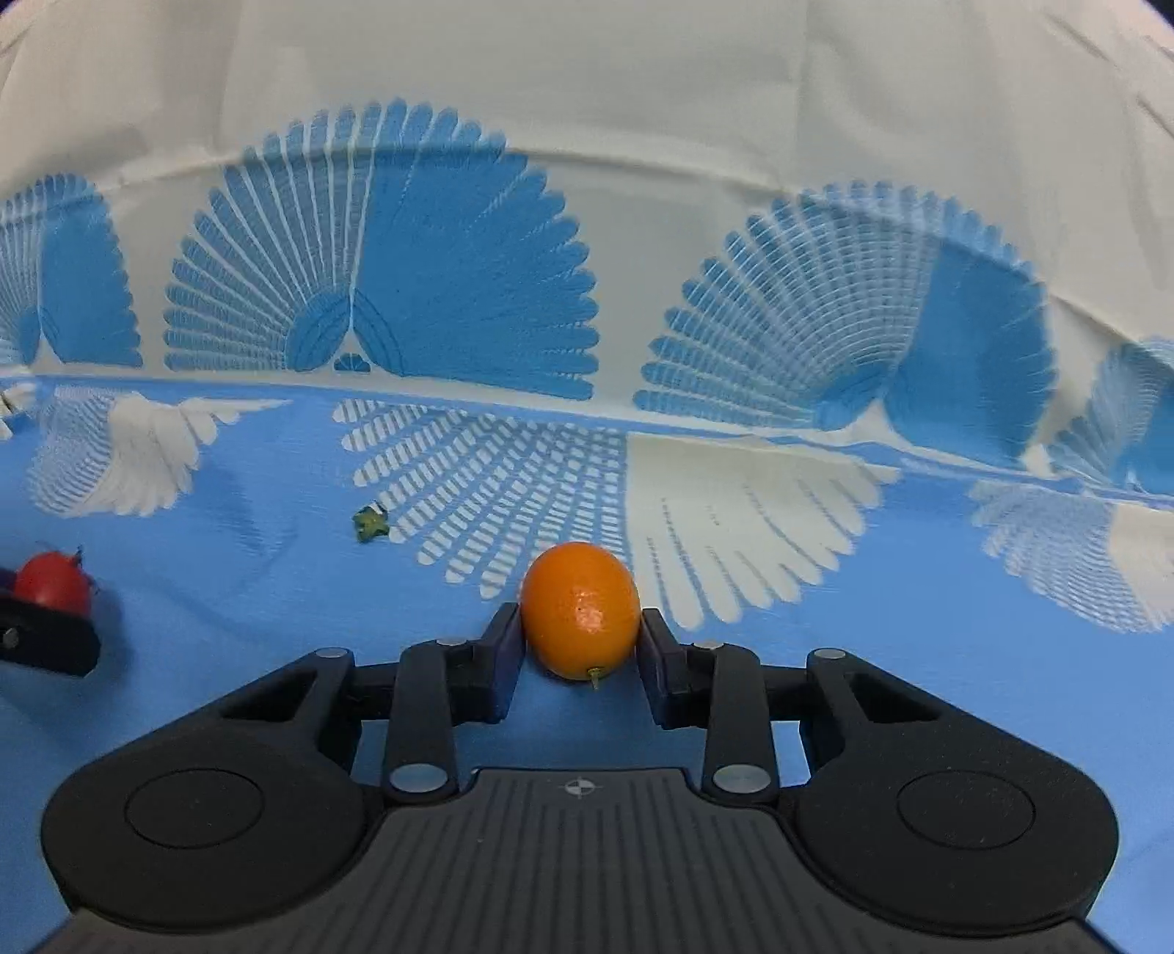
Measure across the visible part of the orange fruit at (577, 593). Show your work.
Actual size ≈ 3.8 cm
Endpoints: (568, 542), (593, 682)
Size in pixels = sqrt((593 - 568)^2 + (682 - 542)^2) = 142 px
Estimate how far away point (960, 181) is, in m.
0.213
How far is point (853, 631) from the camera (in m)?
0.177
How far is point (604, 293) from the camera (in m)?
0.260
